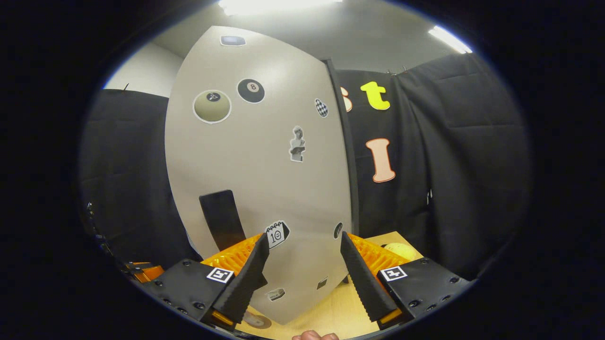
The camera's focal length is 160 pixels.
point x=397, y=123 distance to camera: 87.9 centimetres
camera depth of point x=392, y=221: 87.5 centimetres
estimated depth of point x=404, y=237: 83.2 centimetres
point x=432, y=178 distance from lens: 69.0 centimetres
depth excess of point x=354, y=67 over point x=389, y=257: 83.4 centimetres
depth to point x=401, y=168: 86.9 centimetres
